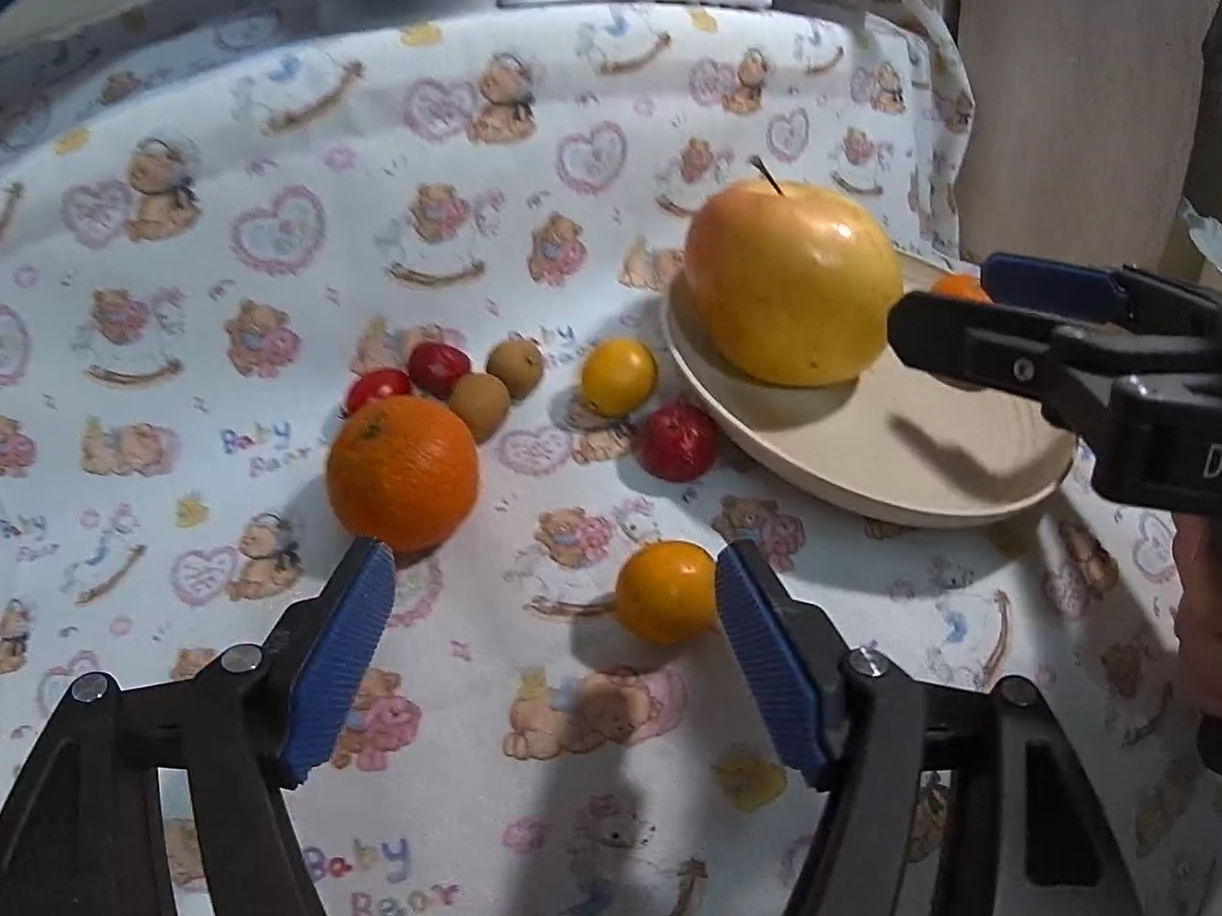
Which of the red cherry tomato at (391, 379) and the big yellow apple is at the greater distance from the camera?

the red cherry tomato

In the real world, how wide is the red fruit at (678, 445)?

2.7cm

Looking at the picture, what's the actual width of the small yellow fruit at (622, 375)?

2.8cm

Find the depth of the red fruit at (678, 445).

18.3cm

